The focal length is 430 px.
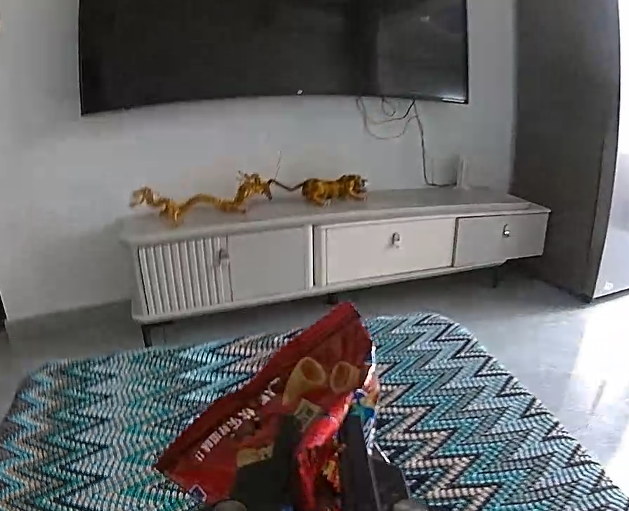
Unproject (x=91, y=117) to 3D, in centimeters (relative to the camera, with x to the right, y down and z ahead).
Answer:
(-77.8, -51.2, 133.0)

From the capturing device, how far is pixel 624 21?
1.274 m

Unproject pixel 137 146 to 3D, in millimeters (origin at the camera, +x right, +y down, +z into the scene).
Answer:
(-626, -403, 1420)

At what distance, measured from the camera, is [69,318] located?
1493mm

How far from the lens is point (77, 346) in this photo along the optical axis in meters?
1.381

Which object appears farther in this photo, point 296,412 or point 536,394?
point 536,394

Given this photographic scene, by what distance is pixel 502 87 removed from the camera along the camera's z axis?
1.896 m

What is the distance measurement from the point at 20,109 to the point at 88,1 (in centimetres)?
44.7

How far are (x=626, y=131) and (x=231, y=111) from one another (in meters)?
1.614

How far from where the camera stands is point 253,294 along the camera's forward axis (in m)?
1.455

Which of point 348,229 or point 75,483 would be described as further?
point 348,229

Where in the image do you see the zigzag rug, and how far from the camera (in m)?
(467, 438), 0.362 m

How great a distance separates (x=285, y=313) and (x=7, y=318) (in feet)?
3.776

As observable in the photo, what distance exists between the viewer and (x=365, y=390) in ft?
0.412

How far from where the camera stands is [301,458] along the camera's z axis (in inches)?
3.91

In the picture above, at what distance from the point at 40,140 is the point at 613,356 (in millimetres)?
2222

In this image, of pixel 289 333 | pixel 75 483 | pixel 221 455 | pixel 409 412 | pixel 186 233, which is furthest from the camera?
pixel 186 233

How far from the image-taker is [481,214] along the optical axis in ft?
5.550
